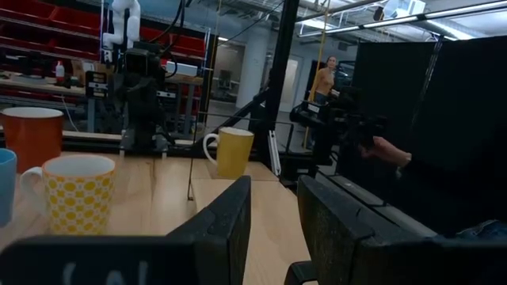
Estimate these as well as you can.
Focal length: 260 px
Operator: For alignment with the yellow-patterned mug at (67,190), how much vertical motion in the tool frame does the gripper need? No need to be exact.
Robot: 0.10 m down
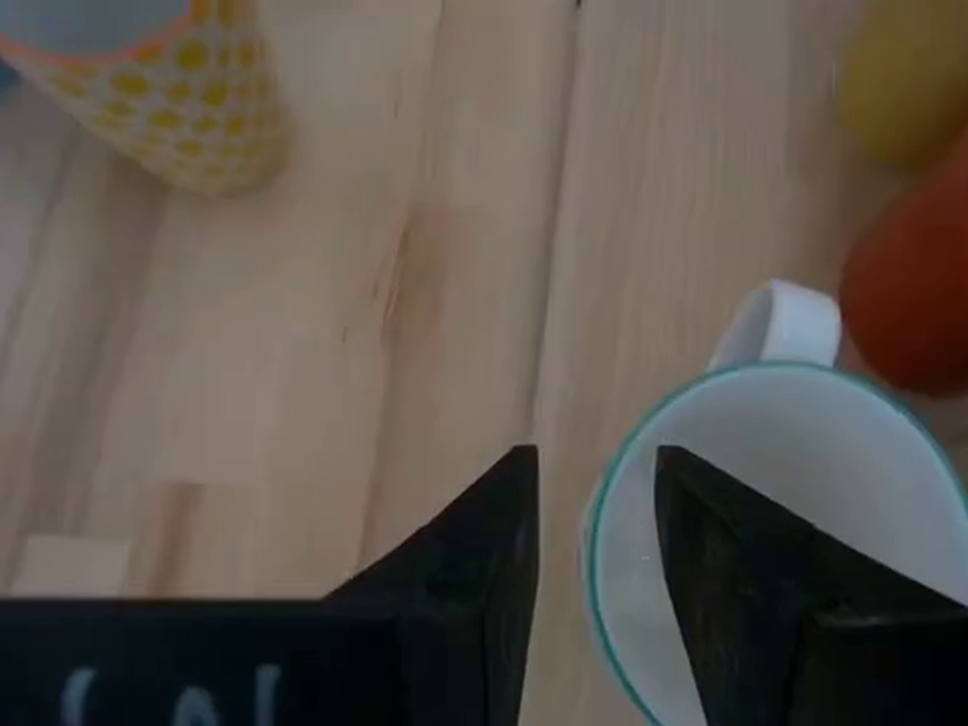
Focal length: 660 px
Operator: For alignment with the yellow-dotted mug, how much vertical motion in the tool frame does the gripper need? No need to be exact.
Robot: 0.08 m up
